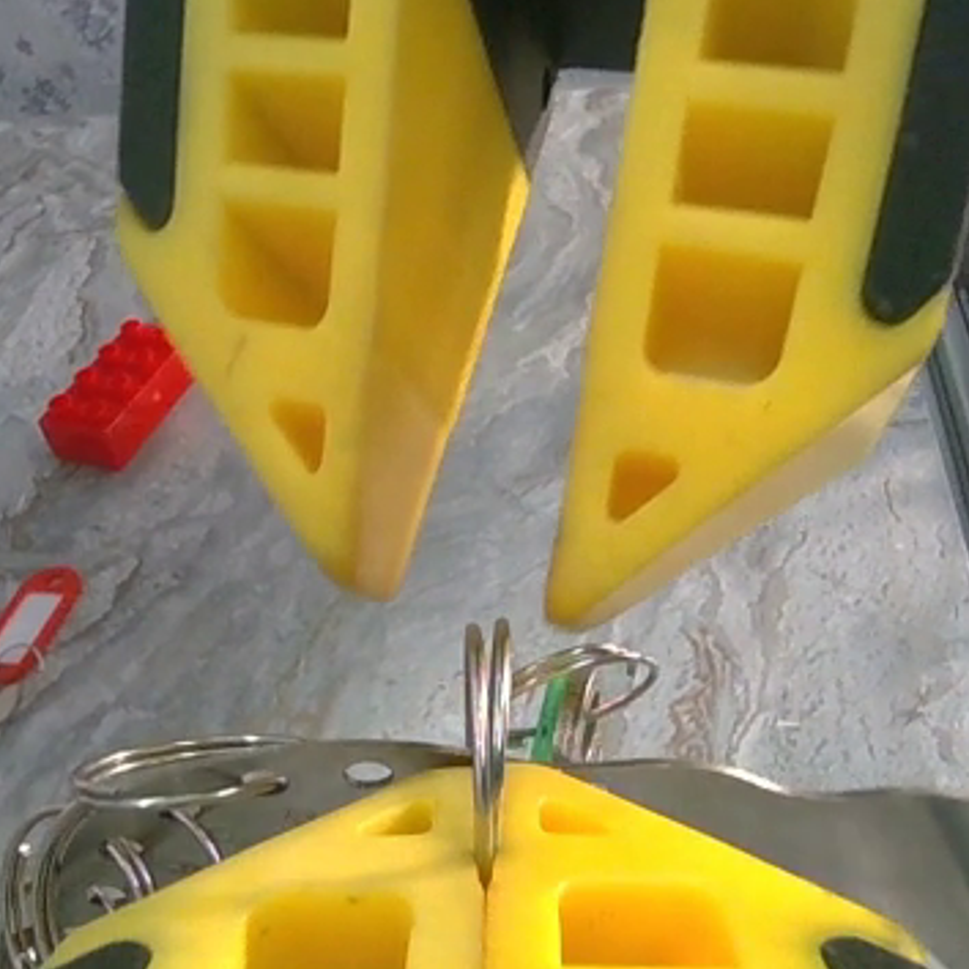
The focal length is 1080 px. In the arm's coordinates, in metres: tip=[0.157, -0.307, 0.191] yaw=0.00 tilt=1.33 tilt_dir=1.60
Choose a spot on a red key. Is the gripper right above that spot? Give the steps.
Red key: at (26, 625)
Going straight down, the gripper lands: below the picture
Error right in the picture: about -0.170 m
Error up in the picture: about 0.178 m
Picture right, in the arm's axes = (cos(yaw), sin(yaw)) = (cos(0.00), sin(0.00)) = (1.000, 0.000)
Picture up, in the arm's axes = (-sin(yaw), cos(yaw)) = (0.000, 1.000)
Move = error right * picture right + error up * picture up = -0.170 * (1.000, 0.000) + 0.178 * (0.000, 1.000) = (-0.170, 0.178) m
Goal = tip + move = (0.157, -0.307) + (-0.170, 0.178) = (-0.013, -0.129) m
Distance to move = sqrt((-0.170)^2 + 0.178^2) = 0.246 m
Lined up (within 0.02 m)? 0.246 >= 0.02, so no
